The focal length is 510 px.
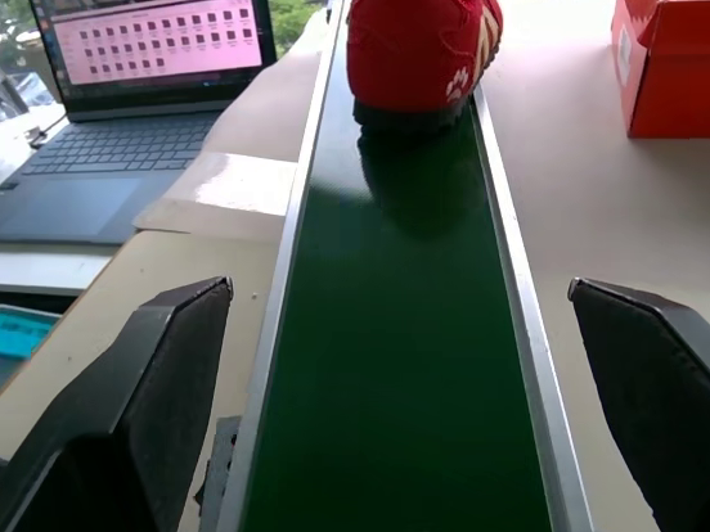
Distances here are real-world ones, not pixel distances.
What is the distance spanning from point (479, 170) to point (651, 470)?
151mm

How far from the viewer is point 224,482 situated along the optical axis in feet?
0.487

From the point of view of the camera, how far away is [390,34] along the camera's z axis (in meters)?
0.209

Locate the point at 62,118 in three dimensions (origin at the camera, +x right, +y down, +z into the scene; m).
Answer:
(-0.415, -0.210, 0.718)

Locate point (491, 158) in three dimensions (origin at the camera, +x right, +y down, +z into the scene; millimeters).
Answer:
(58, -45, 213)

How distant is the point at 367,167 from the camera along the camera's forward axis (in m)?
0.221

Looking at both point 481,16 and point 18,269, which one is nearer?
point 481,16

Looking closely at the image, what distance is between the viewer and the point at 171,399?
7.1cm

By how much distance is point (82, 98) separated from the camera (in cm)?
67.4

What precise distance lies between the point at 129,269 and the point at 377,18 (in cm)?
20.5

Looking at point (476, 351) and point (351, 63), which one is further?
point (351, 63)

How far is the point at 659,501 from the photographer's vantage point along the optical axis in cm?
7.3

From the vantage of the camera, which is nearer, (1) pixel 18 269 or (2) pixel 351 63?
(2) pixel 351 63

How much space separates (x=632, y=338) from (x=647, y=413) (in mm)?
12

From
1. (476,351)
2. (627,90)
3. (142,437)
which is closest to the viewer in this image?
(142,437)

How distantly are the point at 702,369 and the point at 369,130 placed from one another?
0.651ft

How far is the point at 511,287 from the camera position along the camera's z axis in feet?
0.511

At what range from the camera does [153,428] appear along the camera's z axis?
6.6 cm

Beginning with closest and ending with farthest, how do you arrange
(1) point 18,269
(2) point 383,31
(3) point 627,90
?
(2) point 383,31
(3) point 627,90
(1) point 18,269

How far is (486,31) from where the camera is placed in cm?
22.8

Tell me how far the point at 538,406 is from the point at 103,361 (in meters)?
0.101

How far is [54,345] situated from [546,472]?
254mm

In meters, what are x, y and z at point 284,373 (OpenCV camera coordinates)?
(-0.020, 0.031, 0.144)
